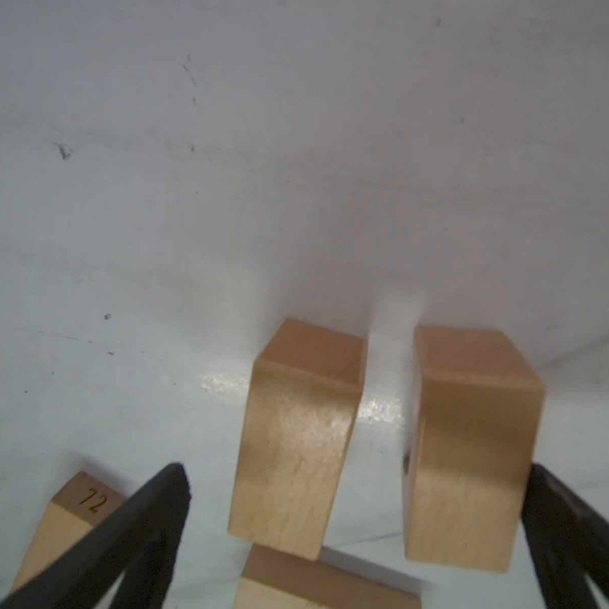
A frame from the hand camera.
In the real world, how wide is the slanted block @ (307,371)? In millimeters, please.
Roughly 29 millimeters.
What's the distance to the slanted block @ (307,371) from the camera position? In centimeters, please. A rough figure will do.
I'd estimate 9 centimeters.
